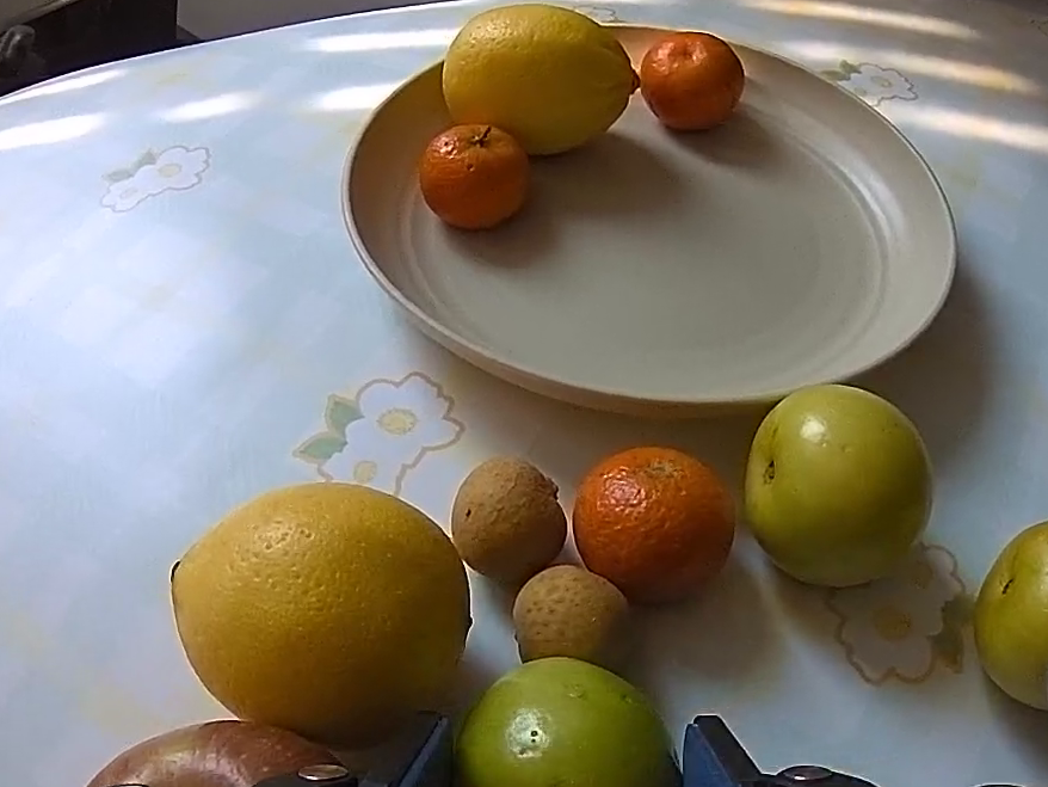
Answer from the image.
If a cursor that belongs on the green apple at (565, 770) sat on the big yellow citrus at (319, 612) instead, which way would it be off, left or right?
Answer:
Left.
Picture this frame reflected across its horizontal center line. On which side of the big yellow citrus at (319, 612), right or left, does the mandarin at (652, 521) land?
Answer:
Right.
